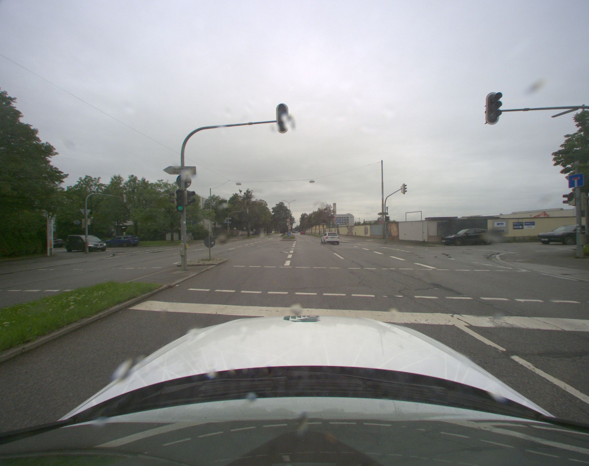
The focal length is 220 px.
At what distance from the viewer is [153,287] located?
18.0 ft

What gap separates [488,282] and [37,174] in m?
25.1

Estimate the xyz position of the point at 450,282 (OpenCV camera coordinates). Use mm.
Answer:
(4478, 1458, 6490)

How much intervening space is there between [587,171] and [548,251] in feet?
21.8

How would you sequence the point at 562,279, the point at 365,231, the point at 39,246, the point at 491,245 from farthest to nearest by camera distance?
1. the point at 365,231
2. the point at 491,245
3. the point at 39,246
4. the point at 562,279

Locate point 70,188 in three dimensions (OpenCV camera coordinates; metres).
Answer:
(-35.24, -6.65, 34.01)

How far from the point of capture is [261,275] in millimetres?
7671

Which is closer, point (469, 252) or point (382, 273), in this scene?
point (382, 273)

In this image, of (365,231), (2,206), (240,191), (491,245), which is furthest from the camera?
(240,191)

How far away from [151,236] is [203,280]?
4733 cm

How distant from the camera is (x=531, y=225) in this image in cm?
2484

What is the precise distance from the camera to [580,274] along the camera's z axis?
7313 millimetres

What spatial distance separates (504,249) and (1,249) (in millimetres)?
34510

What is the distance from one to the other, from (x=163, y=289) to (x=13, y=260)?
17434 millimetres

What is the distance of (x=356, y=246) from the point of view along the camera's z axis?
842 inches

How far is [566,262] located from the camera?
915 cm

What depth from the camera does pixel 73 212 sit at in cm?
3399

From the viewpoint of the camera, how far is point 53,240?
58.3 feet

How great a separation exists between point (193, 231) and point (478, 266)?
48669 mm

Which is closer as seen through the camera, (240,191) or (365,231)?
(365,231)

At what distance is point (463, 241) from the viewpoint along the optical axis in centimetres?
2134

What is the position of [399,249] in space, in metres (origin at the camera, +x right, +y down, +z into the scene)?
(7.99, 1.42, 17.49)

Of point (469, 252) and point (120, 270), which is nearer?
point (120, 270)
